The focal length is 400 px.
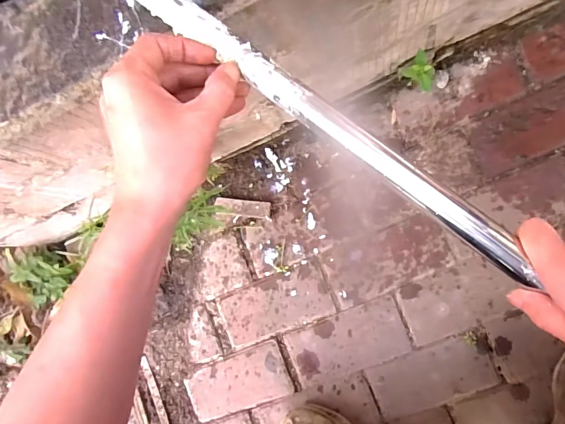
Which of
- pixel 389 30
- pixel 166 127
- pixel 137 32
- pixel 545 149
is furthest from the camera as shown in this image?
pixel 545 149

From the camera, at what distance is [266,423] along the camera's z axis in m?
0.669

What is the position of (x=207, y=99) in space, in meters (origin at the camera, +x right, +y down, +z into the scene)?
(-0.052, -0.079, 0.309)

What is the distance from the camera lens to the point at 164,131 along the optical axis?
0.973 ft

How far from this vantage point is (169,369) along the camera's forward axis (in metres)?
0.745

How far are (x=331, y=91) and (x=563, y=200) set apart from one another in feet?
1.278

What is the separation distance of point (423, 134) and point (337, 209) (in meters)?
0.183

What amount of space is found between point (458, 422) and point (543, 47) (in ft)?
1.993

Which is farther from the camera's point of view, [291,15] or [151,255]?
[291,15]

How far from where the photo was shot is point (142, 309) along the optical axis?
0.309 metres

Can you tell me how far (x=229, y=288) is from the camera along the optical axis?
0.719 meters

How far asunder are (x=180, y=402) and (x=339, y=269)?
385mm

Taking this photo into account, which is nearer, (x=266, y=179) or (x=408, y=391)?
(x=408, y=391)

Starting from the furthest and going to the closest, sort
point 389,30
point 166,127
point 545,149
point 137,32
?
point 545,149, point 389,30, point 137,32, point 166,127

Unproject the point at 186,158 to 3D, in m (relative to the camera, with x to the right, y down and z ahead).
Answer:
(-0.066, -0.036, 0.299)

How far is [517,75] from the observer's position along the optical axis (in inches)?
24.20

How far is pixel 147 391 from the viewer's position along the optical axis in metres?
0.746

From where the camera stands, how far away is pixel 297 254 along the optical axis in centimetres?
68.5

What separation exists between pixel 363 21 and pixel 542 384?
0.569 meters

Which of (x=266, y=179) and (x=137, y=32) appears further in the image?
(x=266, y=179)

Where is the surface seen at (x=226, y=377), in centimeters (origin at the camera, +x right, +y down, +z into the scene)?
(-9.8, 29.6, 70.4)

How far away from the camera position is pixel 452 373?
591 millimetres

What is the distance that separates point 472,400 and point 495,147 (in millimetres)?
402
